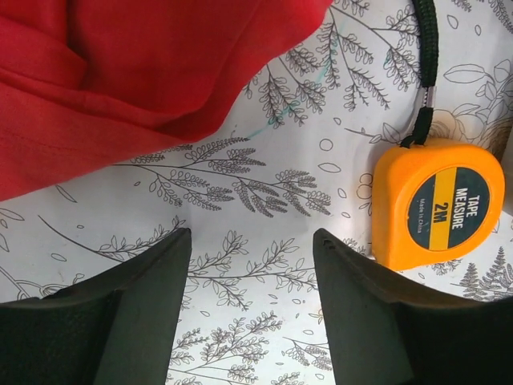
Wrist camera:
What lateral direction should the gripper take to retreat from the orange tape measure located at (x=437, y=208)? left
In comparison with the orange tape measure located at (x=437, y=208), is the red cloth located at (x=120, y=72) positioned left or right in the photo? left
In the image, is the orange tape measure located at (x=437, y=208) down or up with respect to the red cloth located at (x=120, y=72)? down
